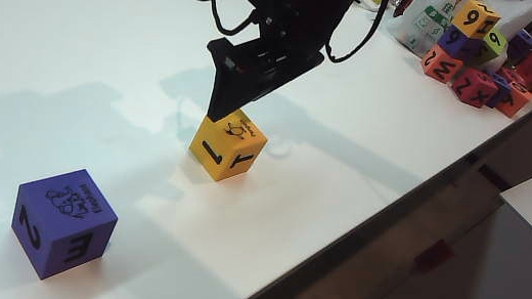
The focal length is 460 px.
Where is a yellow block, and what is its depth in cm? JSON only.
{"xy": [225, 145], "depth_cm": 45.6}
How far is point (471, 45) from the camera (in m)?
0.897
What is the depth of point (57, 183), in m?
0.336
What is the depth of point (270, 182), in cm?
51.5
